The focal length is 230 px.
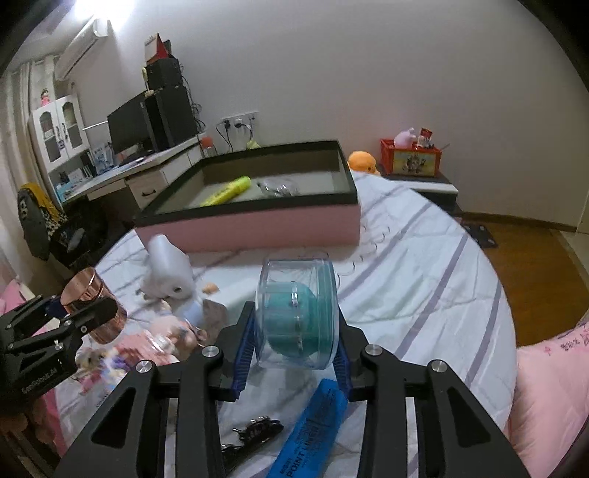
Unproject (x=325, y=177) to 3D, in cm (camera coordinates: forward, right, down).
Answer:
(37.1, 6.2, -12.8)

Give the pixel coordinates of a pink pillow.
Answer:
[548, 397]

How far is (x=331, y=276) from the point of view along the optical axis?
0.104 meters

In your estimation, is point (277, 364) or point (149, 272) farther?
point (149, 272)

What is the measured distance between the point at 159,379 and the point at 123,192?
2452mm

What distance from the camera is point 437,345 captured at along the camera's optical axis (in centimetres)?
12.6

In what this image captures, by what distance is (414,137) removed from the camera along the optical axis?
0.962 m

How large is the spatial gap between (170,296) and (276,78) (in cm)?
132.5

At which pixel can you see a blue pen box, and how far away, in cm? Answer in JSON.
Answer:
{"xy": [313, 430], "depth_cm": 9.6}

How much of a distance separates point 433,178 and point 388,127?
1.317 feet

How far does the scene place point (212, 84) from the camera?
3.496 feet

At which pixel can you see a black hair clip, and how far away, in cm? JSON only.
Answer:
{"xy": [250, 433], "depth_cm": 9.8}

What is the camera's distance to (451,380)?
53 mm

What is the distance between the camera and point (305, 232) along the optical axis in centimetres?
22.9

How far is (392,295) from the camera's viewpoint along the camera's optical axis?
17.0 cm

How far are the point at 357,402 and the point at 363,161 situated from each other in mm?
1086

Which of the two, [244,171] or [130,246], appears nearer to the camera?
[130,246]

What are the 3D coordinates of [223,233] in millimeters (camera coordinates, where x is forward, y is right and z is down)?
(243, -73, -20)

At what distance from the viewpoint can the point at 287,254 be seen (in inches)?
9.21
